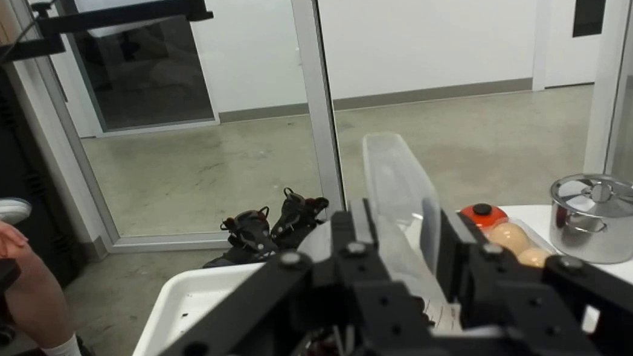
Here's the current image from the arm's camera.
**Question:** What distance is there between the spot at (257, 203) and the spot at (129, 219), in m?
**Answer:** roughly 0.68 m

**Question:** Which one is less deep in the scene, the spot at (257, 203) or the spot at (438, 75)?
**Answer:** the spot at (257, 203)

**Question:** Could you estimate how far the spot at (267, 167) is from the camera, in m?
**Answer:** roughly 2.58 m

